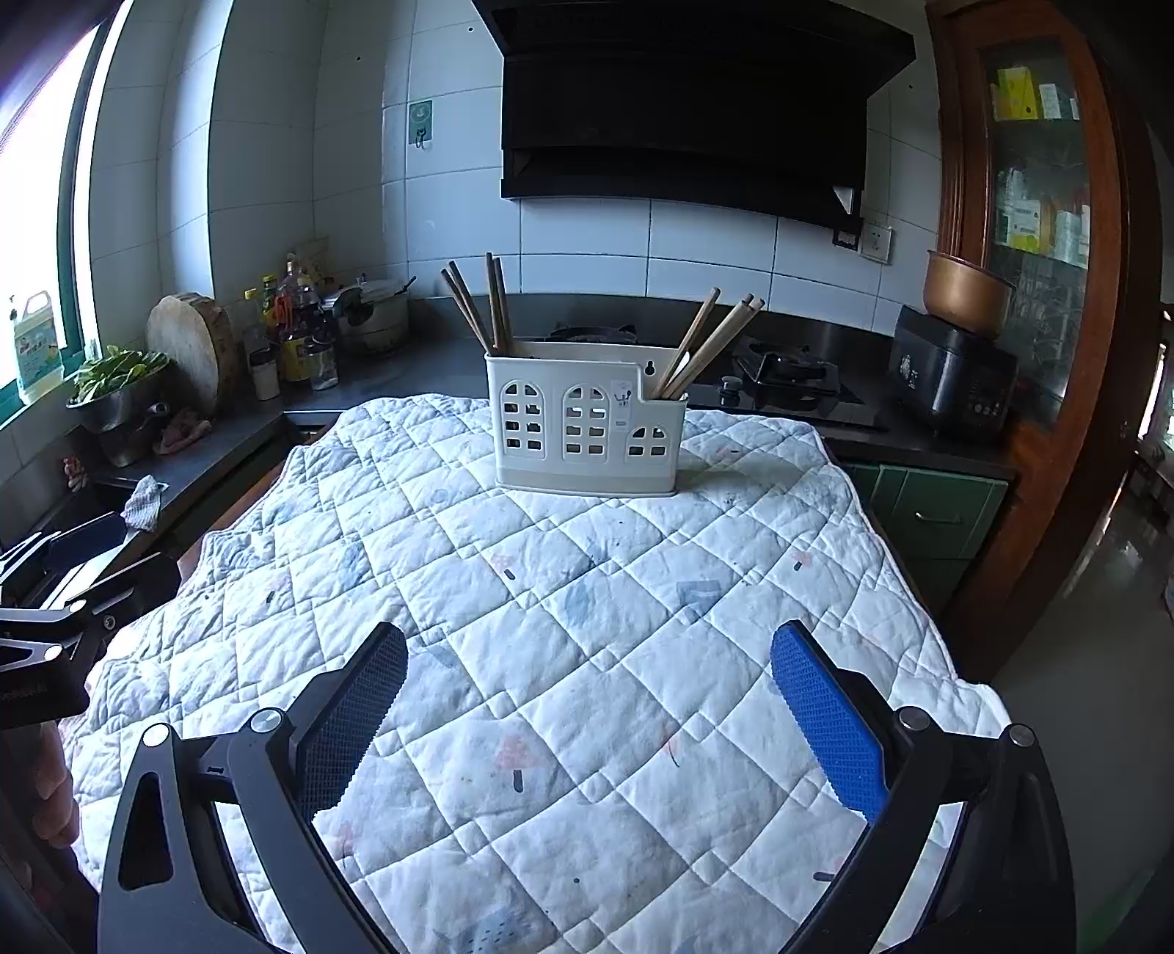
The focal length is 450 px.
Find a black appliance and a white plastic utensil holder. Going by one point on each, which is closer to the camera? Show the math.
Black appliance: at (955, 382), depth ≈ 65.8 cm
White plastic utensil holder: at (577, 422), depth ≈ 42.9 cm
Compare the depths: 42.9 < 65.8
Answer: white plastic utensil holder
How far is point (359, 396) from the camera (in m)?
0.79
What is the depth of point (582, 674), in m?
0.29
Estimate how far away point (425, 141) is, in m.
0.87
